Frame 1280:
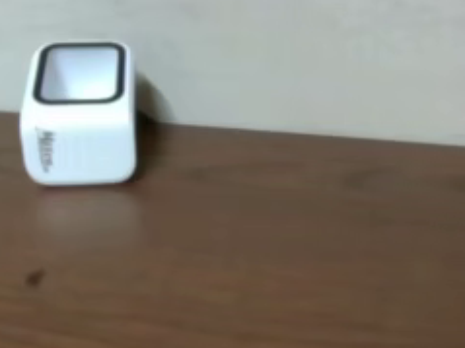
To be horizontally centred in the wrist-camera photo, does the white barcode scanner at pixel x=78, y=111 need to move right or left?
Right

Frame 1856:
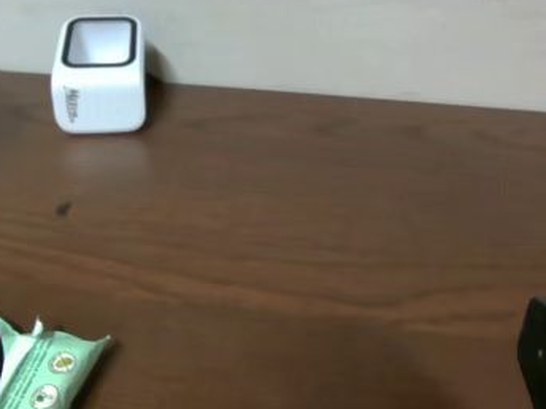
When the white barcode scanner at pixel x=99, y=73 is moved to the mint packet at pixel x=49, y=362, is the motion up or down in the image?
Down

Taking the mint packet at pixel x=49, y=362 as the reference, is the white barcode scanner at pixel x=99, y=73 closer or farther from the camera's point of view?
Farther

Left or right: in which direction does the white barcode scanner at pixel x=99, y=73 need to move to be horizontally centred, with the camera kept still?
Right

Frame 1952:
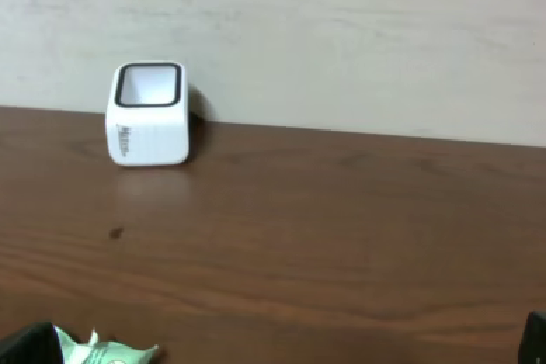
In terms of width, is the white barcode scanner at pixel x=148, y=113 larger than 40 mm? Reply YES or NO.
YES

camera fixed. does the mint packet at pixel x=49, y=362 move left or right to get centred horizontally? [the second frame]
Right

